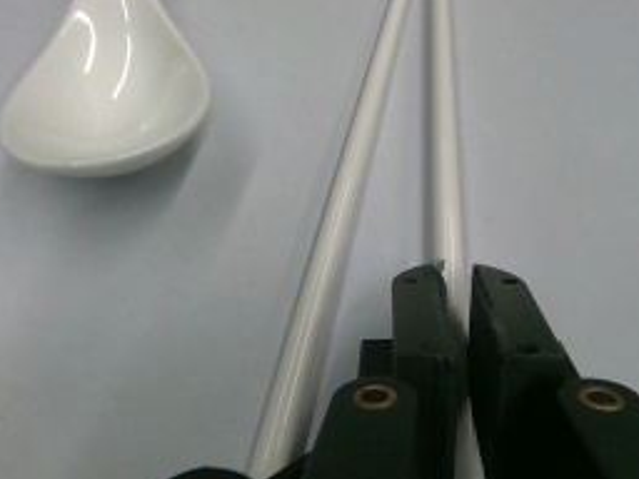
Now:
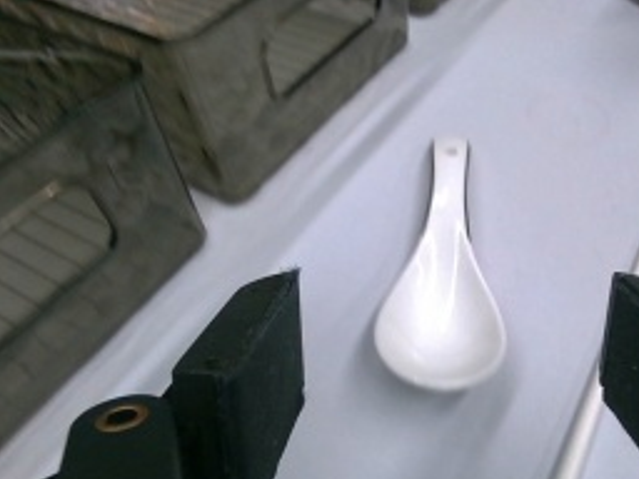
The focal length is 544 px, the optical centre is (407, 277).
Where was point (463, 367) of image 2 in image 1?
[154, 148]
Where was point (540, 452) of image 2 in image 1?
[292, 238]
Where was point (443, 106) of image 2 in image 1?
out of view
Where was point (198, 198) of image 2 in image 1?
out of view
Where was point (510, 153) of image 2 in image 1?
out of view
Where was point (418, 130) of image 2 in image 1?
out of view
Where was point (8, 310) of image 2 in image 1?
out of view
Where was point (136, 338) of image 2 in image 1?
out of view
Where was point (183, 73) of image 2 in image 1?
out of view
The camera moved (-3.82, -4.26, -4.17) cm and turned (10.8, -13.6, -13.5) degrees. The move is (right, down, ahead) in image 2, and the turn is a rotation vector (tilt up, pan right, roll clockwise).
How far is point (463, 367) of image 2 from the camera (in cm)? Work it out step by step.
Same point in image 1: (154, 148)
Lens distortion: small
Corrected for the turn = (154, 148) rotated by (-10.8, 13.6, 13.5) degrees = (324, 222)
Parallax in y = 222 - 367 = -145 px
Pixels from centre = 222 - 277 = -55 px
Depth = (focal length × move down - pixels from centre × move ahead) / parallax = (544 × (-4.26) - (-55) × (-4.17)) / (-145) = (-2317.44 - 229.35) / (-145) = -2546.79 / (-145) = 17.6 cm
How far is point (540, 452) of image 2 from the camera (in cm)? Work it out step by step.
Same point in image 1: (292, 238)
Lens distortion: small
Corrected for the turn = (292, 238) rotated by (-10.8, 13.6, 13.5) degrees = (422, 330)
Parallax in y = 330 - 452 = -122 px
Pixels from centre = 330 - 277 = 53 px
Depth = (focal length × move down - pixels from centre × move ahead) / parallax = (544 × (-4.26) - 53 × (-4.17)) / (-122) = (-2317.44 - (-221.01)) / (-122) = -2096.43 / (-122) = 17.2 cm
